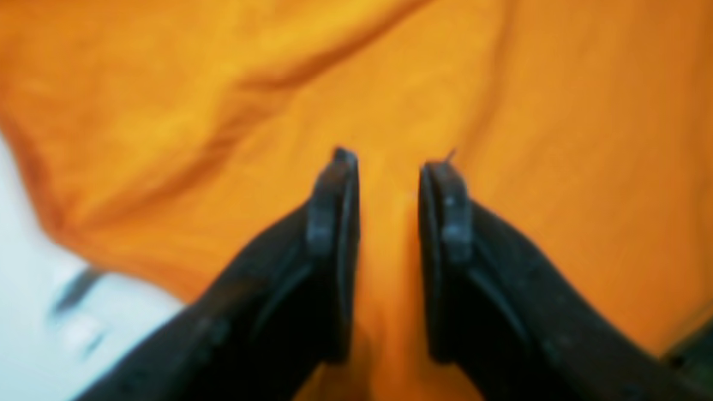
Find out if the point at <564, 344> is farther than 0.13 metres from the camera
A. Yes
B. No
B
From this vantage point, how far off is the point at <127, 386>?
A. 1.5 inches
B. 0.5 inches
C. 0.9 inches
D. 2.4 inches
D
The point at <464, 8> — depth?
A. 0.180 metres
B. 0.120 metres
A
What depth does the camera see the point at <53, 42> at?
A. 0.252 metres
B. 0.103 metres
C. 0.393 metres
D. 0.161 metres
D
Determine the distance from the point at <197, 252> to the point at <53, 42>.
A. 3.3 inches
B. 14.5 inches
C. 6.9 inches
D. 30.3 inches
A
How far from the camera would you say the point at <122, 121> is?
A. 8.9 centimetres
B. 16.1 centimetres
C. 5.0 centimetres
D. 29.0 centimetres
B
